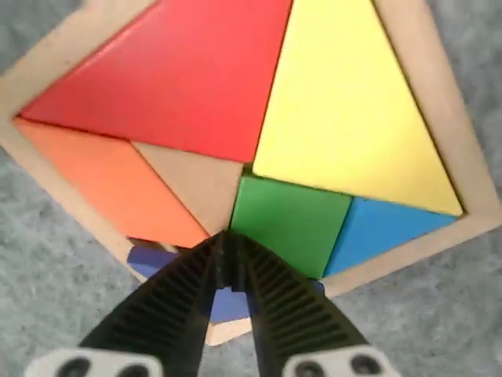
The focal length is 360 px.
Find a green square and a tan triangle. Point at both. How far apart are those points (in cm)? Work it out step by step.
Green square: pixel (290, 224), depth ≈ 12.1 cm
Tan triangle: pixel (196, 177), depth ≈ 11.6 cm
Gap across the image ≈ 3.5 cm
Depth gap = 12.1 − 11.6 = 0.5 cm
Straight-line distance = √(gap across the image² + depth gap²) = √(3.5² + 0.5²) = 3.5 cm
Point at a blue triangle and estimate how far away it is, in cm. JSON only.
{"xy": [377, 227], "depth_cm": 12.1}
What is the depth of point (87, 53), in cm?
10.0
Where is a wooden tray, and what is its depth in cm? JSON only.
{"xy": [447, 118], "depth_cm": 10.4}
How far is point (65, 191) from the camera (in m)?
0.120
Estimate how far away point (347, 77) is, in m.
0.100
